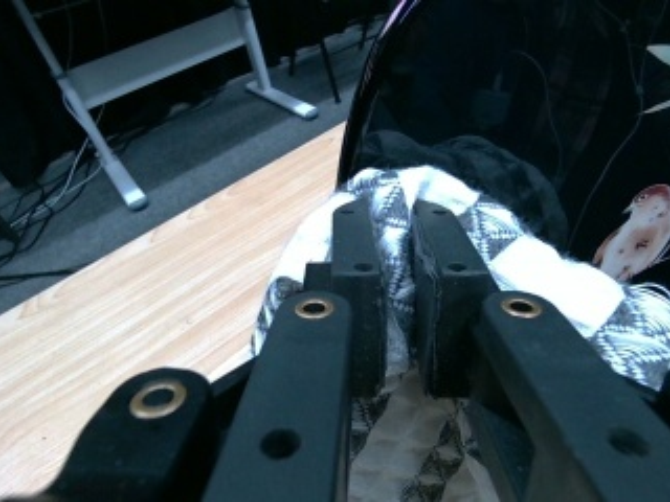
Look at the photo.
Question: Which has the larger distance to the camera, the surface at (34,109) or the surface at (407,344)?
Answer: The surface at (34,109).

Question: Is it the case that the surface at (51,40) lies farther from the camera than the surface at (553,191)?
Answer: Yes.

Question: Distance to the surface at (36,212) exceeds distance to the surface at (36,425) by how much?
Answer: 144.1 cm.

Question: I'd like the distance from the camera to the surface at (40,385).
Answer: 34.1 cm.

